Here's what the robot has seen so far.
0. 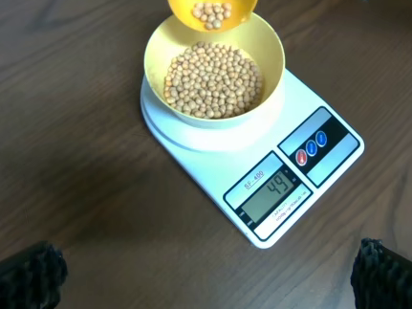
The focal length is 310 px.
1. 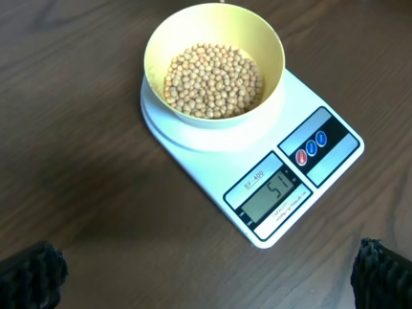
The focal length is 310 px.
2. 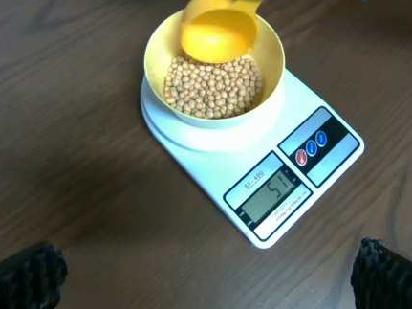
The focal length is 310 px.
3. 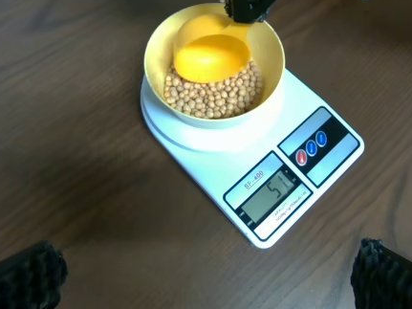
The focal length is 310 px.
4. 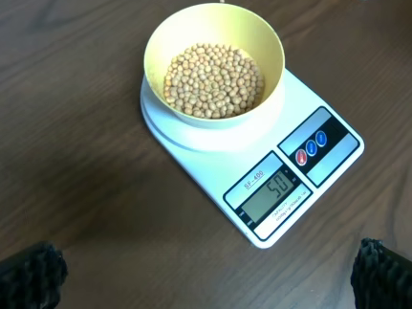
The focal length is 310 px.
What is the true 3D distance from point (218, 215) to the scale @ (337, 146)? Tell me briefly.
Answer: Just about 134 millimetres.
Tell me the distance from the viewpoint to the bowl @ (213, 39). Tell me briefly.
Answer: 310 millimetres, roughly.
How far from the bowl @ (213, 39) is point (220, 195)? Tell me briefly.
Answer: It's about 155 millimetres.
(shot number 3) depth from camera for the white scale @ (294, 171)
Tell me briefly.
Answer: 292 millimetres, roughly.
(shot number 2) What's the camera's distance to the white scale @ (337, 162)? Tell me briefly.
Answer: About 297 millimetres.
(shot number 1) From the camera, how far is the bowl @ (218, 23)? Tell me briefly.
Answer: Its depth is about 295 millimetres.
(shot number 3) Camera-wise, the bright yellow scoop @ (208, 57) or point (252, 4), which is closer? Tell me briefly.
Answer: Point (252, 4), by the look of it.
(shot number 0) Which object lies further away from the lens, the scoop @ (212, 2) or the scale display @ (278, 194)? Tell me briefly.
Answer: I think the scale display.
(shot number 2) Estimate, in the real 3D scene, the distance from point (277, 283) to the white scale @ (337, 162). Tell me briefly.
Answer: Roughly 126 millimetres.
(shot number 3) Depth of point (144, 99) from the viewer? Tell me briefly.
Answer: Maybe 302 millimetres.
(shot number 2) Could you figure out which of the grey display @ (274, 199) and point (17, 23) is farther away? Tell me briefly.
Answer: The farther one is point (17, 23).
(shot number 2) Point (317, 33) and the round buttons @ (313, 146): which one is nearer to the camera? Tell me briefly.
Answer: The round buttons @ (313, 146) is in front.
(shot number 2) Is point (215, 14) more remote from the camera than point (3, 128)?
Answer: Nope
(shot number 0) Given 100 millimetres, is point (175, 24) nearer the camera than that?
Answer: Nope
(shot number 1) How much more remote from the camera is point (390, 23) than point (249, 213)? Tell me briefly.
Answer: Estimated 99 millimetres.
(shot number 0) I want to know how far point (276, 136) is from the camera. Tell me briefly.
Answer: It's roughly 301 millimetres from the lens.
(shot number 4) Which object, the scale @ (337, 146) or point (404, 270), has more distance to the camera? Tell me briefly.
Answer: The scale @ (337, 146) is the more distant one.
